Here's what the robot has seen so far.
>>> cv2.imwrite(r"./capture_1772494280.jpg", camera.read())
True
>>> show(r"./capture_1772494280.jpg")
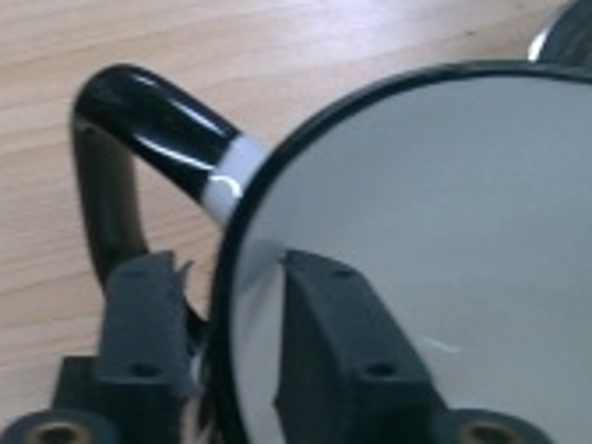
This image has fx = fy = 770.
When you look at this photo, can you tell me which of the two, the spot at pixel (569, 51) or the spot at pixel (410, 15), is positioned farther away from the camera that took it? the spot at pixel (410, 15)
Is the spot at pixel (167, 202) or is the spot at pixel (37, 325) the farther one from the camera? the spot at pixel (167, 202)
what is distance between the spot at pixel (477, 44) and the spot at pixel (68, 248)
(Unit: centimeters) 15.2 cm
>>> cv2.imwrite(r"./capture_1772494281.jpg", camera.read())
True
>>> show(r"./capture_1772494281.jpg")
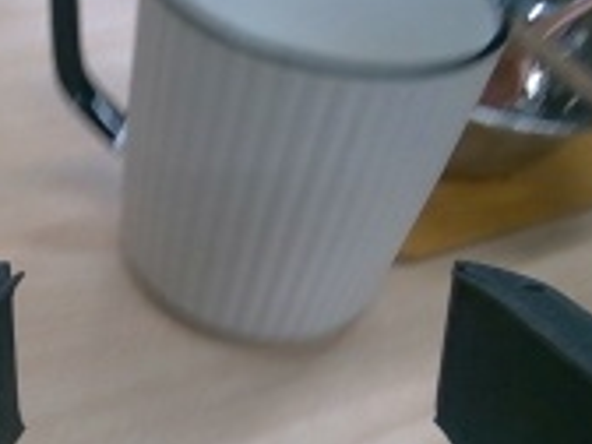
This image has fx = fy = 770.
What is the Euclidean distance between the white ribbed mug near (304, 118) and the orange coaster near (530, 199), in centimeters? 15.7 cm
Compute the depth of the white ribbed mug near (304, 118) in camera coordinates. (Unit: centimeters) 17.7 cm
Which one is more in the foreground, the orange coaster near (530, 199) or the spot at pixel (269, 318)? the spot at pixel (269, 318)
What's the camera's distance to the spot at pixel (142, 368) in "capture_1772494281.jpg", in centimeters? 21.2 cm
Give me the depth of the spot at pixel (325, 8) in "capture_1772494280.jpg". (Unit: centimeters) 26.6 cm
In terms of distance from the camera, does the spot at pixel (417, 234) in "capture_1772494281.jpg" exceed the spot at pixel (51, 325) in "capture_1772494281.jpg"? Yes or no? yes
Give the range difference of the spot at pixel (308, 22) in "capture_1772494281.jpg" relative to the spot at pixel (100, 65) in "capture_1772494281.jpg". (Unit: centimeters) -12.6 cm
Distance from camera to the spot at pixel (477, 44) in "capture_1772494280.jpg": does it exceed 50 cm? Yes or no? no
